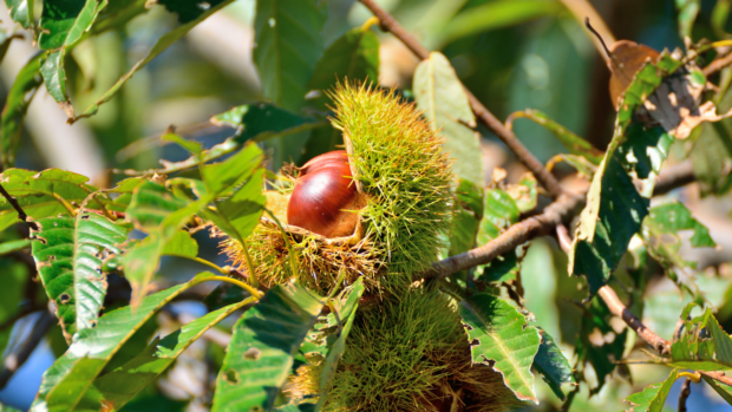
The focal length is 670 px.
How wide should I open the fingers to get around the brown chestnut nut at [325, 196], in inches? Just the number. 1.0
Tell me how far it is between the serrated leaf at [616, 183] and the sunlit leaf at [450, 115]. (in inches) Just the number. 2.7
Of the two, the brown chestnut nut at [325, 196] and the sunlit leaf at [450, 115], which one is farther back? sunlit leaf
